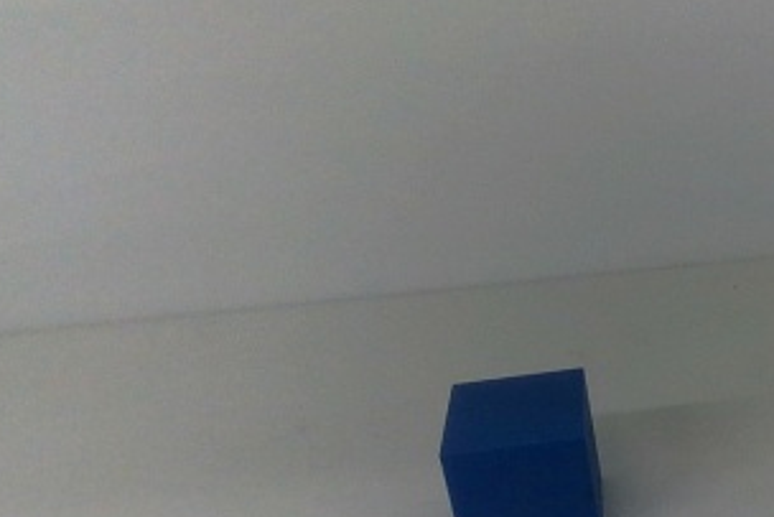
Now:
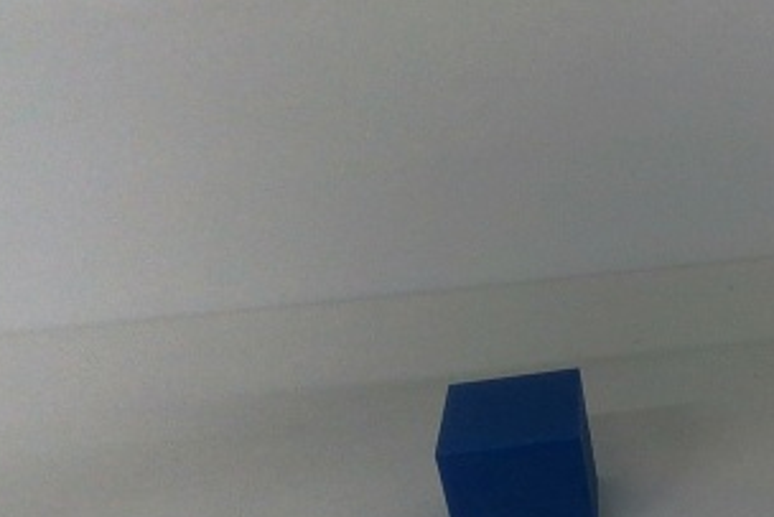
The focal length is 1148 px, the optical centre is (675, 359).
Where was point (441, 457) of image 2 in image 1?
[445, 456]
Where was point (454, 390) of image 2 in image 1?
[458, 390]
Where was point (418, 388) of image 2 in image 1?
[422, 387]
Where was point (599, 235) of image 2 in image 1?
[602, 233]
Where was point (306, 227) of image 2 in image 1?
[308, 226]
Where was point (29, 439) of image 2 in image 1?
[30, 439]
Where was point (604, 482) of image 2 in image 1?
[608, 482]
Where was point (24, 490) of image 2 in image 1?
[25, 490]
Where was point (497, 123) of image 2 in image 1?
[499, 121]
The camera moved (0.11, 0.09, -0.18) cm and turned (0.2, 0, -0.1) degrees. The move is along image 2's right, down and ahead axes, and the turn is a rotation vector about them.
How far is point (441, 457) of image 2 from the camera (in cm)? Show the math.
In image 1: (445, 456)
Lens distortion: small
With the camera's turn undone = (445, 456) rotated by (-0.2, 0, 0.1) degrees = (445, 460)
Disparity in x = 445 - 441 = 4 px, too small to triangulate
Depth by eye: about 39.0 cm
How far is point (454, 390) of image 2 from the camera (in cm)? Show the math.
In image 1: (458, 390)
Lens distortion: small
With the camera's turn undone = (458, 390) rotated by (-0.2, 0, 0.1) degrees = (458, 394)
Disparity in x = 458 - 454 = 4 px, too small to triangulate
Depth by eye: about 43.3 cm
